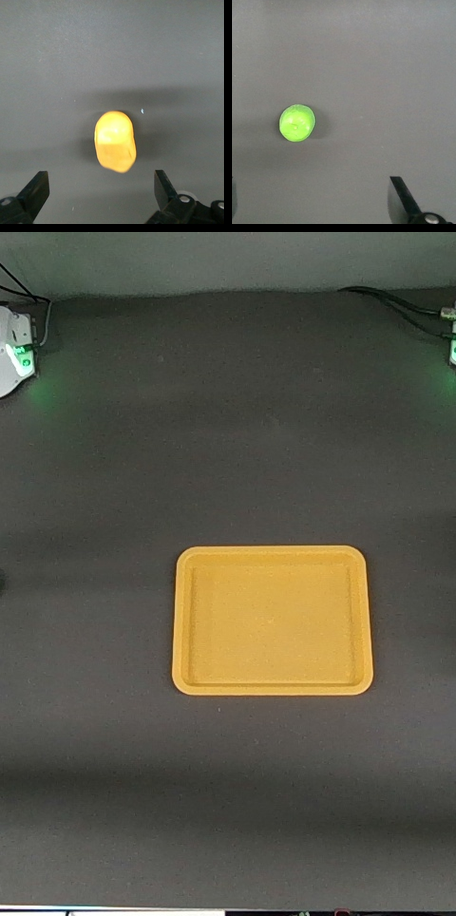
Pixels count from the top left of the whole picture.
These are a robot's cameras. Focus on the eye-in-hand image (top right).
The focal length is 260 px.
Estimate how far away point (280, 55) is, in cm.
55.2
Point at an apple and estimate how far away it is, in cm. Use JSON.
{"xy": [297, 123], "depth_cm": 51.7}
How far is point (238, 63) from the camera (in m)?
0.556
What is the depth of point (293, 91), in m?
0.567
